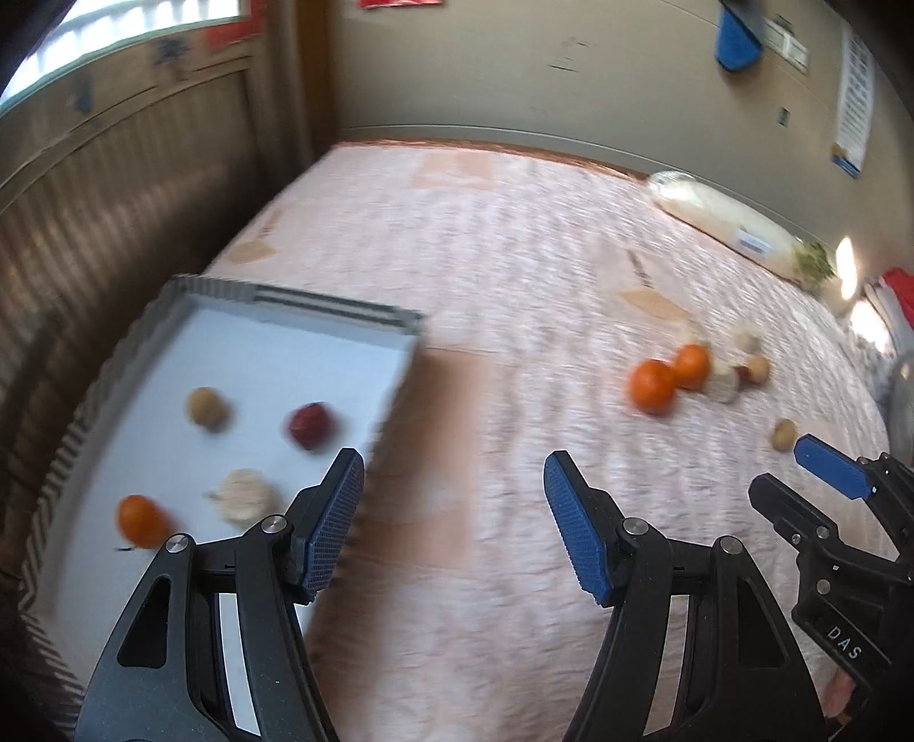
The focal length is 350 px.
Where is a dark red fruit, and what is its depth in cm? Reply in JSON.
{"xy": [307, 426], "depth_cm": 17.2}
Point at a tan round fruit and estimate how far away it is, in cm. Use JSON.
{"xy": [206, 407], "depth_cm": 17.3}
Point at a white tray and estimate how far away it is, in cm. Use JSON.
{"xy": [275, 354], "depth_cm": 22.1}
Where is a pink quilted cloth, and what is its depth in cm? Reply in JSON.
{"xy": [515, 298], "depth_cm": 26.2}
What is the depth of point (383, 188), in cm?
37.8
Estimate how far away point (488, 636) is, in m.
0.13
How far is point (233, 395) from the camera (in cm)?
19.9
